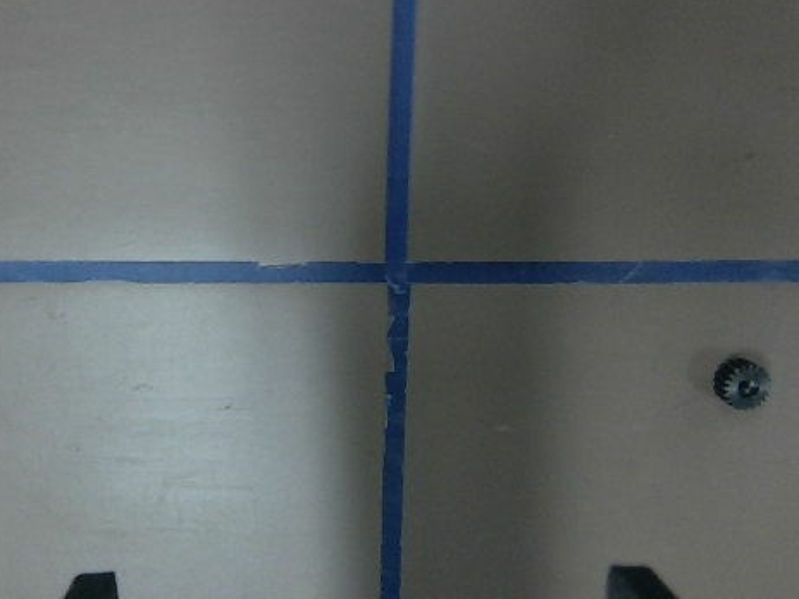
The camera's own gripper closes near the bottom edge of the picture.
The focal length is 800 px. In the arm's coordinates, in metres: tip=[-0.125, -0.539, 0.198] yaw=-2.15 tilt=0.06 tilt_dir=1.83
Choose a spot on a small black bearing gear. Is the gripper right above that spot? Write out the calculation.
Small black bearing gear: pixel (741, 382)
Spot straight below the gripper: (344, 349)
Offset right in the image ≈ 0.180 m
Offset up in the image ≈ -0.017 m
Image right, in the arm's axes = (cos(yaw), sin(yaw)) = (cos(-2.15), sin(-2.15)) = (-0.547, -0.837)
Image up, in the arm's axes = (-sin(yaw), cos(yaw)) = (0.837, -0.547)
Move = offset right × image right + offset up × image up = 0.180 × (-0.547, -0.837) + (-0.017) × (0.837, -0.547) = (-0.113, -0.141) m
New position = tip + move = (-0.125, -0.539) + (-0.113, -0.141) = (-0.238, -0.680) m
Length of the move = √((-0.113)² + (-0.141)²) = 0.181 m
Lined up (within 0.02 m)? 0.181 ≥ 0.02, so no
